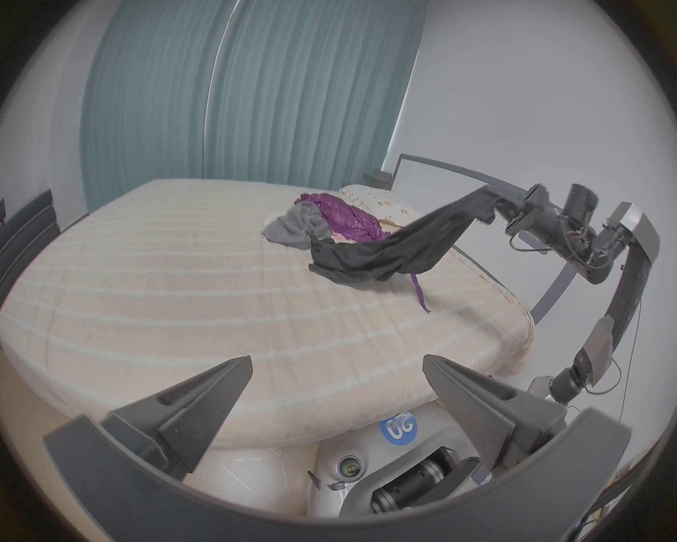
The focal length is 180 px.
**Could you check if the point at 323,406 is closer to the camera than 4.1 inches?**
No

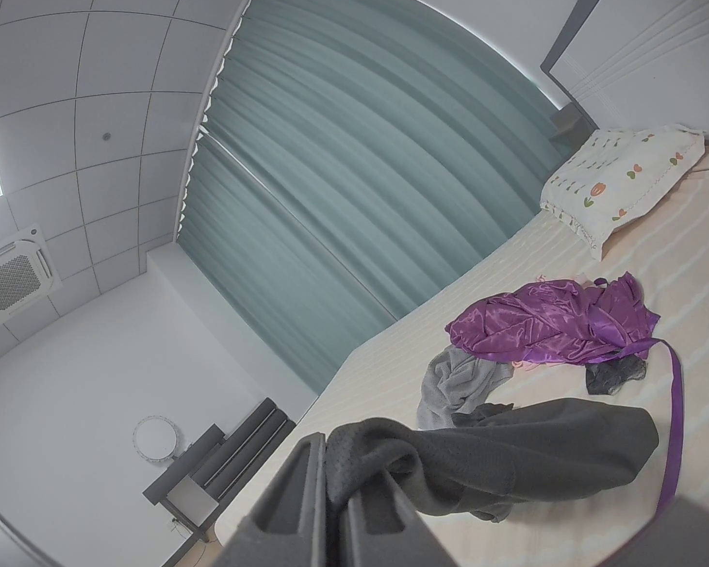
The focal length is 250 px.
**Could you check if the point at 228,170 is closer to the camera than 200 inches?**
Yes

